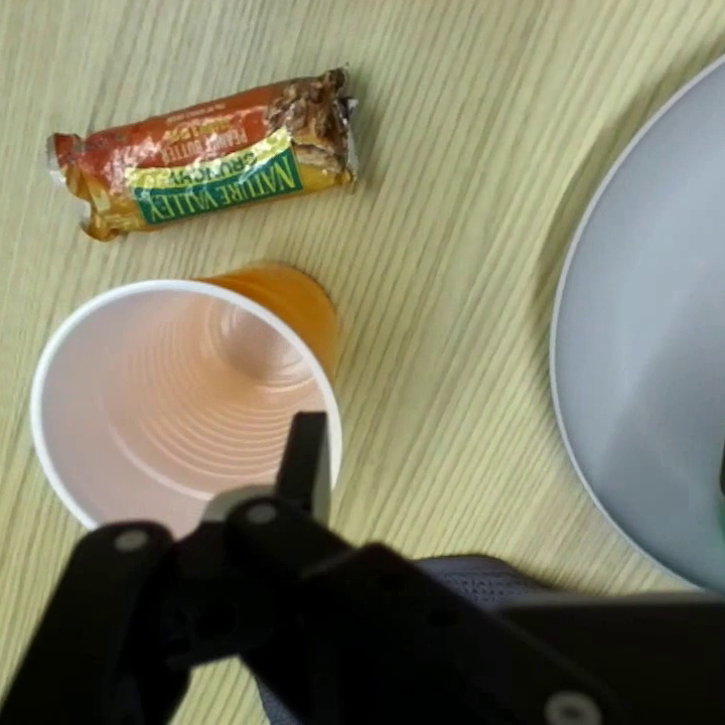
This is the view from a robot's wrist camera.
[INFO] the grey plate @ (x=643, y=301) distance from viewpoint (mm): 310
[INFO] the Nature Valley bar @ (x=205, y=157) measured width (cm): 4
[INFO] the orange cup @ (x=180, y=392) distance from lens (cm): 30
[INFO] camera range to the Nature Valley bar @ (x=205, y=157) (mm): 286
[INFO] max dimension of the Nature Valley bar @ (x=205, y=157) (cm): 12
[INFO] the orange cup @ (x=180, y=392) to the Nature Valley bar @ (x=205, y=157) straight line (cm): 9
